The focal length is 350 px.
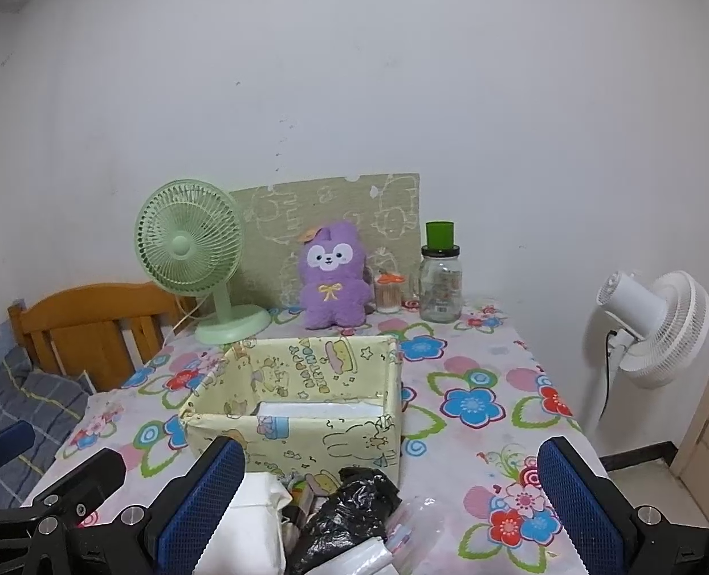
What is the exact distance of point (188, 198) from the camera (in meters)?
0.552

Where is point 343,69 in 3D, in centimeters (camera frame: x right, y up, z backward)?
(-3.6, 48.1, -66.4)

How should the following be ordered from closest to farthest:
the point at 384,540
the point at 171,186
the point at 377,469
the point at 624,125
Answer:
the point at 384,540, the point at 377,469, the point at 171,186, the point at 624,125

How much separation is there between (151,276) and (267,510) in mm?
540

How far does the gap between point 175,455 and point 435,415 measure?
332 millimetres

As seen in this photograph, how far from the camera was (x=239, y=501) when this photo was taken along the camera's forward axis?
0.219 m

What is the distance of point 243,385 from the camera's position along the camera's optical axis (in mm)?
403

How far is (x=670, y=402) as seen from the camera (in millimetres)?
827

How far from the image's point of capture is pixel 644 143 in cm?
61.5

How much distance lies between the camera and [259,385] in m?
0.427

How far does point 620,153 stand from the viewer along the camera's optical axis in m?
0.637

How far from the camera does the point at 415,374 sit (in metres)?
0.490

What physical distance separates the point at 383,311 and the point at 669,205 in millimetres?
836

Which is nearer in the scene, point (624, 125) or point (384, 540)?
point (384, 540)

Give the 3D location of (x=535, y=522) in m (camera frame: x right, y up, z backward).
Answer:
(0.155, -0.201, -0.224)

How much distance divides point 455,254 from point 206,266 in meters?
0.448

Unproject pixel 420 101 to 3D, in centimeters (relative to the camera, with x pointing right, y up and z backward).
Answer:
(12.9, 40.7, -67.3)

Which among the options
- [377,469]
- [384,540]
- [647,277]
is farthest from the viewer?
[647,277]

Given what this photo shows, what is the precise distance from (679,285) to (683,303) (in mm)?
62

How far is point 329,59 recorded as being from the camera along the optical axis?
2.160ft

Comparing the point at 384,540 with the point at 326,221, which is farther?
the point at 326,221

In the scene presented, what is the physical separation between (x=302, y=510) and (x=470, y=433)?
0.684 feet
